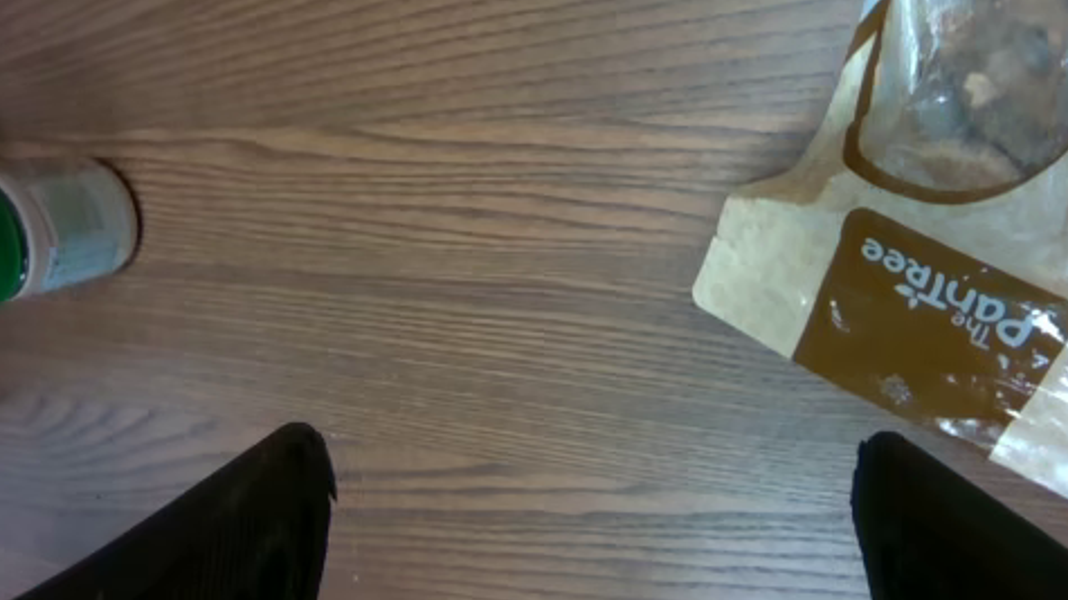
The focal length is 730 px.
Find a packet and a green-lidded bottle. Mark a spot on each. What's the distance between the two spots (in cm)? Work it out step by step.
Packet: pixel (999, 259), depth ≈ 21.2 cm
Green-lidded bottle: pixel (14, 232), depth ≈ 33.9 cm
Offset across the image ≈ 39.3 cm
Depth offset = 33.9 - 21.2 = 12.7 cm
Straight-line distance = √(offset across the image² + depth offset²) = √(39.3² + 12.7²) = 41.3 cm
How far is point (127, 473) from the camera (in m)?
0.44
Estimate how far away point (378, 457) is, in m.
0.37
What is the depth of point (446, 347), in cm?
34.8
